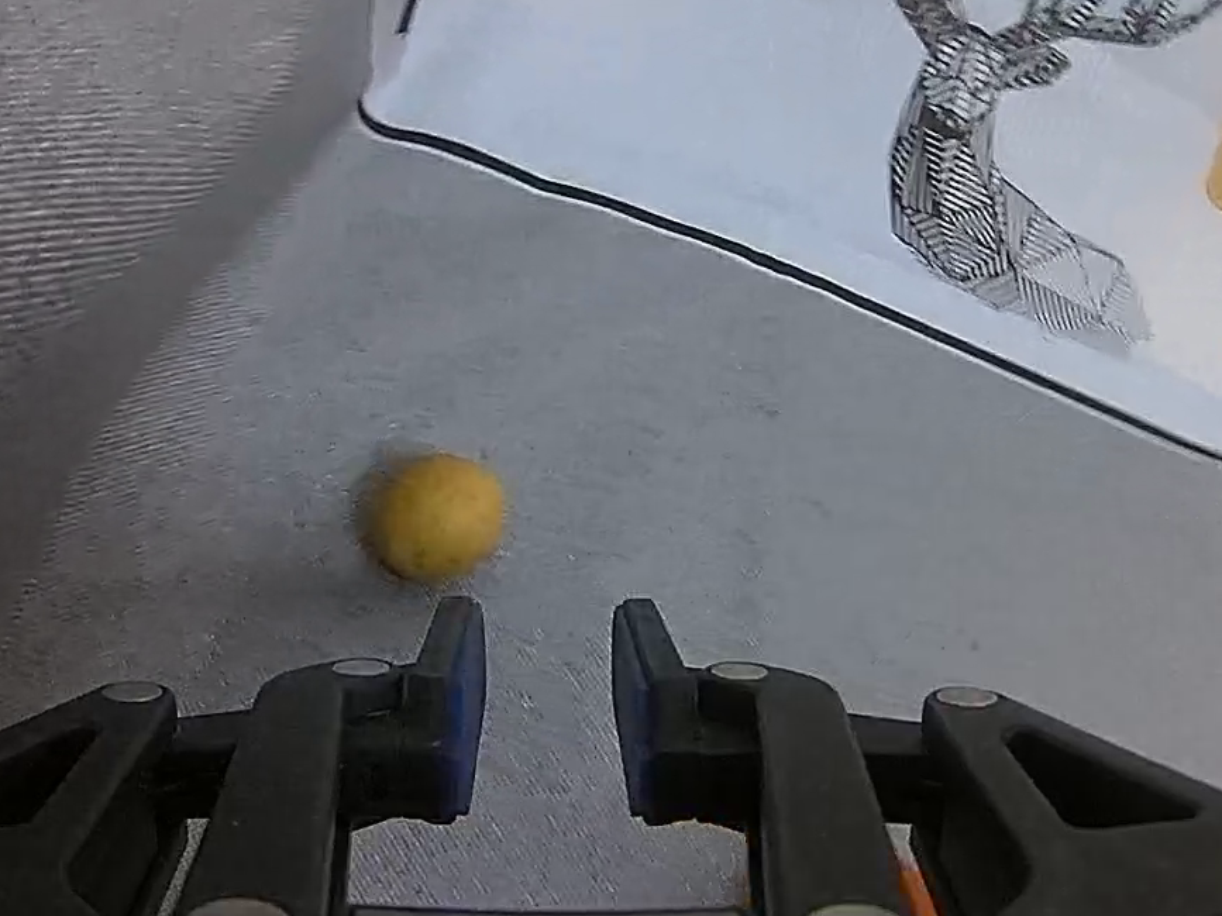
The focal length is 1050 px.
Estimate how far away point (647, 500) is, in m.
0.255
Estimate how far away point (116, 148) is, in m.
0.130
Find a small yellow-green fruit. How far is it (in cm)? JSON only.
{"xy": [439, 512], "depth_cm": 21.5}
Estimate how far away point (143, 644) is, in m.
0.198
